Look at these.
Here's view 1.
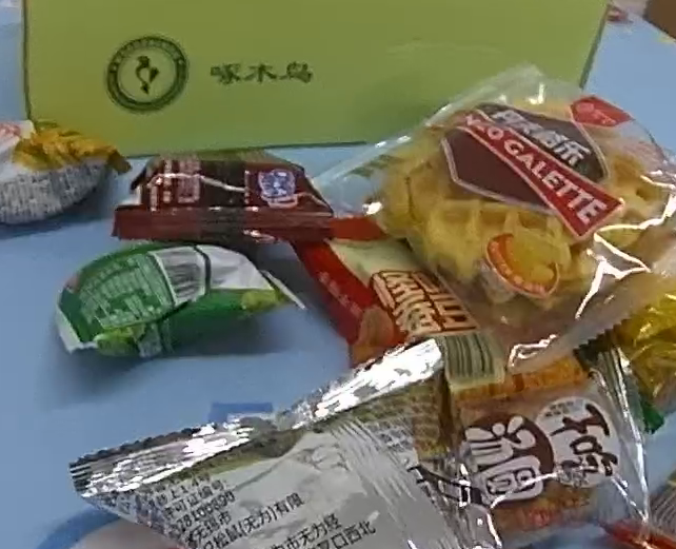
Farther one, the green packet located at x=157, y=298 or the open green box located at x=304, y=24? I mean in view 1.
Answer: The open green box is the more distant one.
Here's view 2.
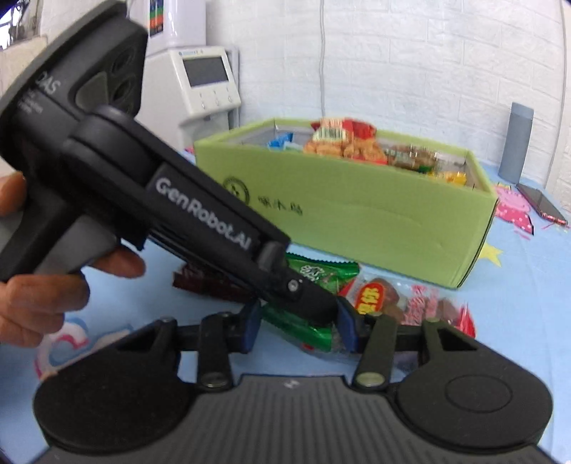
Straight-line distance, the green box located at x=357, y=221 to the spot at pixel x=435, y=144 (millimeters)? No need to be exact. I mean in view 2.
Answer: It comes to 178 millimetres.
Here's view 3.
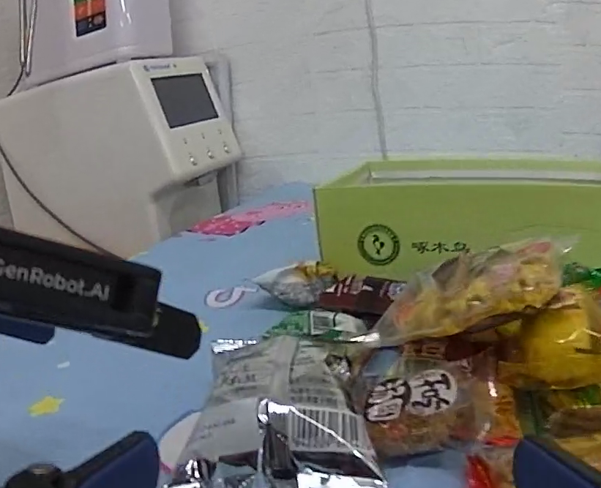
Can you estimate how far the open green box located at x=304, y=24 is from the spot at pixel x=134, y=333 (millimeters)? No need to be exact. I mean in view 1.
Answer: approx 178 millimetres
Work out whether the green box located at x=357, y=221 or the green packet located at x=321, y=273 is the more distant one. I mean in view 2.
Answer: The green box, by depth.
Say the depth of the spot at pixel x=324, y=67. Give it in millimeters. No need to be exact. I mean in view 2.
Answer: It's roughly 635 millimetres from the lens.
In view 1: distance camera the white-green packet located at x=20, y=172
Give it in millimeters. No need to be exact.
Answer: Its depth is about 283 millimetres.
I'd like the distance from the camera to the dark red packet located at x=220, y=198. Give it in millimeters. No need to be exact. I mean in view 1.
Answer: That's 265 millimetres.
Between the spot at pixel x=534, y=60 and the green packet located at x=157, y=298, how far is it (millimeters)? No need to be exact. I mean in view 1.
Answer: About 251 millimetres.
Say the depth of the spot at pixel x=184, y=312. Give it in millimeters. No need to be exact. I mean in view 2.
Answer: Around 191 millimetres.
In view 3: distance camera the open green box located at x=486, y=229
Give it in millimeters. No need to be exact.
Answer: 415 millimetres.
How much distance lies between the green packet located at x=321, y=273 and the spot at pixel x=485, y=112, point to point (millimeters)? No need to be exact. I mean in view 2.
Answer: It's about 667 millimetres.
